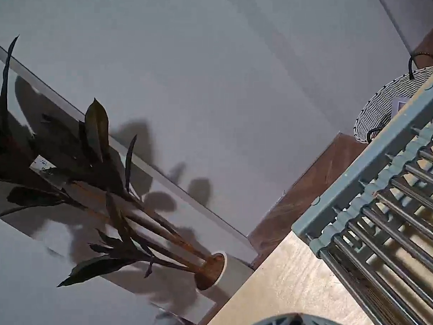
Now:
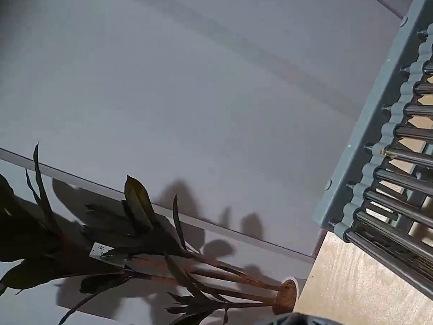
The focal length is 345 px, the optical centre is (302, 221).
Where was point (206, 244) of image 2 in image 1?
[150, 193]
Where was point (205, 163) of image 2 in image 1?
[175, 113]
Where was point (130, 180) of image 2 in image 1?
[95, 104]
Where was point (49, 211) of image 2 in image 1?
[4, 108]
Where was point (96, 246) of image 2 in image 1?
[39, 159]
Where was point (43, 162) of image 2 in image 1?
[15, 56]
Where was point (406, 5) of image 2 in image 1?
[416, 38]
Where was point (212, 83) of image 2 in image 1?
[210, 38]
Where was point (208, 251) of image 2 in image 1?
[149, 201]
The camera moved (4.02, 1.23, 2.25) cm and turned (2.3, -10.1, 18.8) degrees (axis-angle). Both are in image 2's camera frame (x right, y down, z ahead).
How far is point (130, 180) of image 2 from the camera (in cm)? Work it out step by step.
Same point in image 1: (95, 104)
Lens distortion: too large to triangulate
Estimated depth ≈ 124.4 cm
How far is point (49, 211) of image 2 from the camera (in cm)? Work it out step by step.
Same point in image 1: (4, 108)
Lens distortion: too large to triangulate
Estimated depth ≈ 109.2 cm
